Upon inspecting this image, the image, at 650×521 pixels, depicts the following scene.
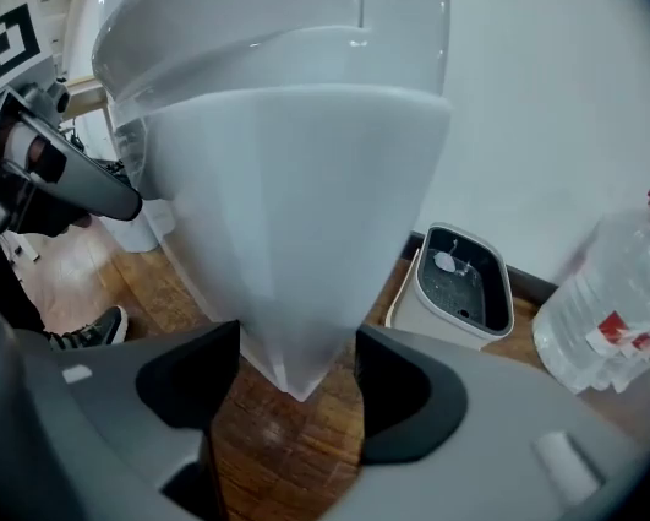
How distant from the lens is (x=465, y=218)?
0.370m

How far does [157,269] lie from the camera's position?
410 millimetres

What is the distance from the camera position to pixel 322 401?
290mm

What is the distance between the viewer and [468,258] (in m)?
0.364

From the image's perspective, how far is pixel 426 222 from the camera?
0.424 m

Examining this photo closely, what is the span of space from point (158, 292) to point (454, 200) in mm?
751

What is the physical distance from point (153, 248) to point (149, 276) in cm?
12.5

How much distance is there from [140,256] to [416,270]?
74.4cm

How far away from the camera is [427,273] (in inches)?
13.33

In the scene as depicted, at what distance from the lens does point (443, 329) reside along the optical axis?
25.0 cm

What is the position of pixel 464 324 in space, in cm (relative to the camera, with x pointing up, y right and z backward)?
(-9.1, 19.2, -22.4)

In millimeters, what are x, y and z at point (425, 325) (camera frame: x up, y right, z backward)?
(-100, 152, -264)

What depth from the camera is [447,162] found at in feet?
1.040

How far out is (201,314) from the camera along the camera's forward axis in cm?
35.5

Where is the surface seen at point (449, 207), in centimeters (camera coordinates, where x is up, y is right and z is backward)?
(11.2, 28.9, -37.5)
